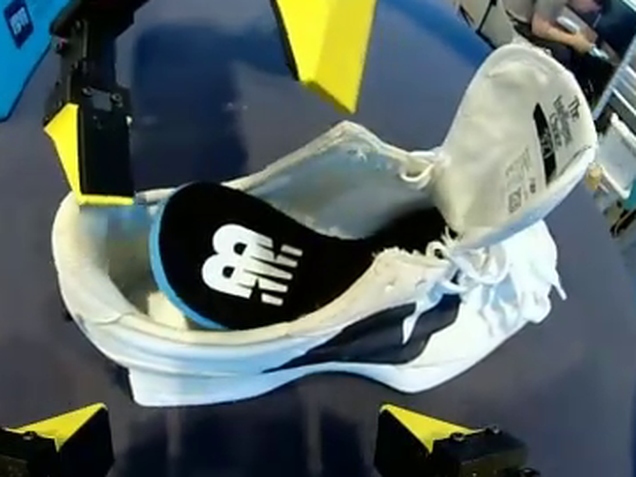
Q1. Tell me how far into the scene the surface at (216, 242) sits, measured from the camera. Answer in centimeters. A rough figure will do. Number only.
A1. 14

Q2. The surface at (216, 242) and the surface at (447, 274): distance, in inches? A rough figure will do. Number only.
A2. 4

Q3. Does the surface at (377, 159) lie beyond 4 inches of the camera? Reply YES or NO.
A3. YES

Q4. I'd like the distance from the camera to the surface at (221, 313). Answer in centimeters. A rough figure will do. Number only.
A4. 13

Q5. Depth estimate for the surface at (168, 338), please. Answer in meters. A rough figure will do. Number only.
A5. 0.12

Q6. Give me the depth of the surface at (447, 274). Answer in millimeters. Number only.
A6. 138

